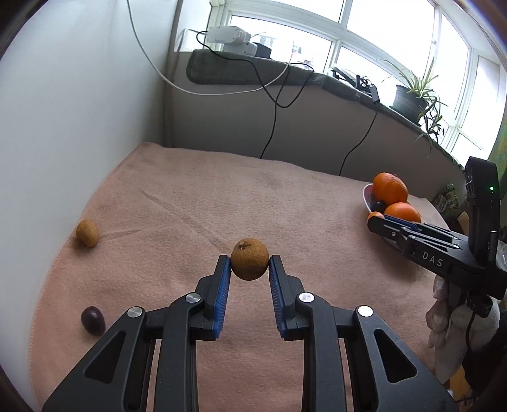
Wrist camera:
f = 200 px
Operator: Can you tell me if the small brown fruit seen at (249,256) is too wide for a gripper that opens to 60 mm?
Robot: No
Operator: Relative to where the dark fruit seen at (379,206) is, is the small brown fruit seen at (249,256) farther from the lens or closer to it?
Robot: Closer
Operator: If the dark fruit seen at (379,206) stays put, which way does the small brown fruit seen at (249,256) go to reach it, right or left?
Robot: Right
